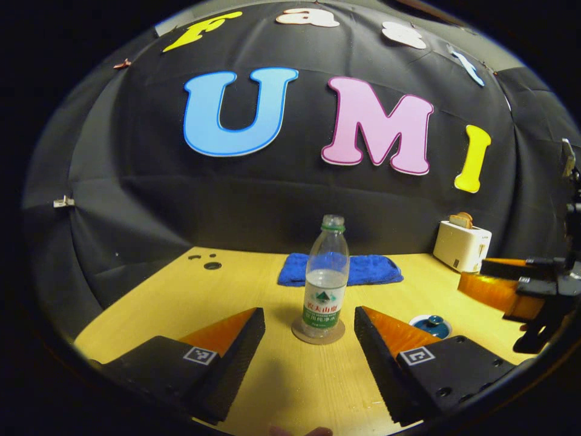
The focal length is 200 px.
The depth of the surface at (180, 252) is 0.646 metres.
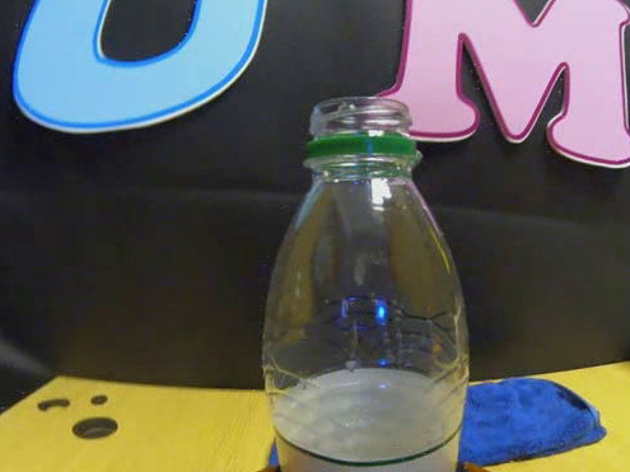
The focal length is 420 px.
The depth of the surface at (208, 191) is 0.416 metres.
